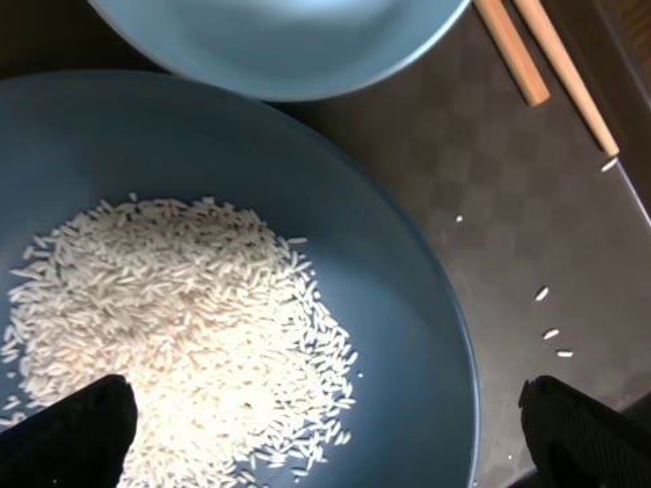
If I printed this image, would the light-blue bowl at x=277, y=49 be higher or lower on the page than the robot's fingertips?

The light-blue bowl at x=277, y=49 is higher in the image.

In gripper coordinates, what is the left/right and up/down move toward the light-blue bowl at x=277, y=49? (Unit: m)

Move the gripper 0.017 m to the left and 0.066 m up.

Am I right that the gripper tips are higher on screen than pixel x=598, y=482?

Yes.

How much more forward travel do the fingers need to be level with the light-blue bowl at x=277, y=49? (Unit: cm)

Estimated 10.4 cm.

